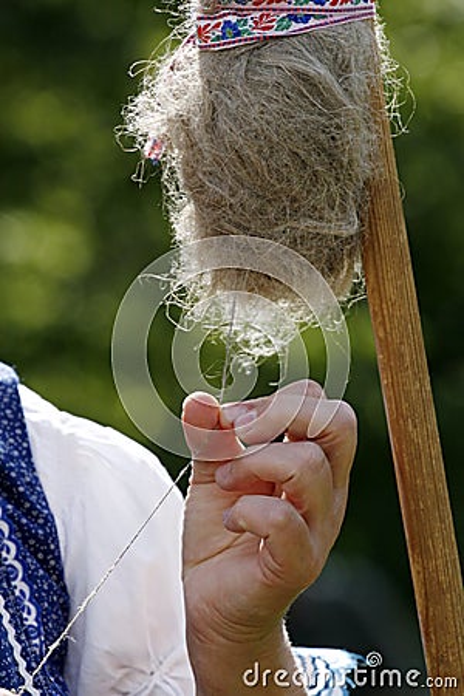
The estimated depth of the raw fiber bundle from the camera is 978 mm.
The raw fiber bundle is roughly 110 mm across.
